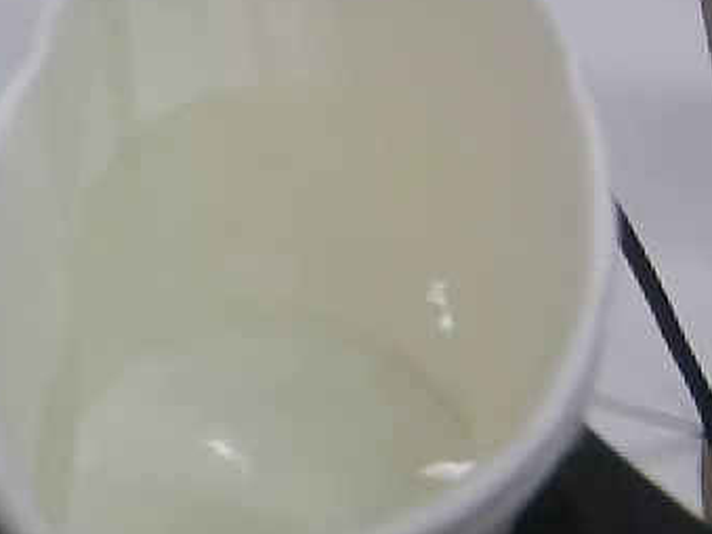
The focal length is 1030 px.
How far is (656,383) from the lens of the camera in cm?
33.0

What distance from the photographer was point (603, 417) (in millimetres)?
320

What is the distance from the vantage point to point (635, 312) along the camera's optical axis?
349mm

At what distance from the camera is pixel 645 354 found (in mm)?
337

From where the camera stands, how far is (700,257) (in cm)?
36.7

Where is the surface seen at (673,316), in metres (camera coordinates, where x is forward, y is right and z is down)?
(0.320, 0.093, 0.014)

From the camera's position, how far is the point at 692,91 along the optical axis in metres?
0.438

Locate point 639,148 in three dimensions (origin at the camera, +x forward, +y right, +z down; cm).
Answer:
(41.0, 10.9, -4.6)

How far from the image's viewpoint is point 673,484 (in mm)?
305

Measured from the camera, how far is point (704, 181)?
0.396 meters

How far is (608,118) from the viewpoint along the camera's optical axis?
1.388 feet
